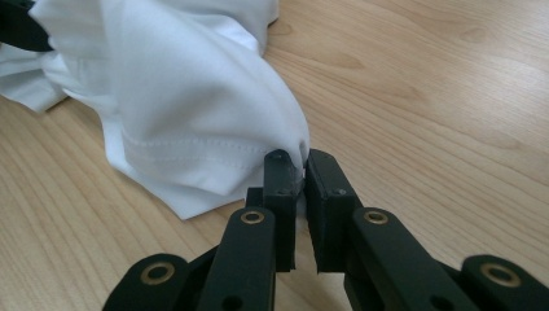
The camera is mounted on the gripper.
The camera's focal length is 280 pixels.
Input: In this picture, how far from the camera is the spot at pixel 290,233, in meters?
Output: 0.076 m
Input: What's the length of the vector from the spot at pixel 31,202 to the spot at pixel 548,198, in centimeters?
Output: 23.2 cm
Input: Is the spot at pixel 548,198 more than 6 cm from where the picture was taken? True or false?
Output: true
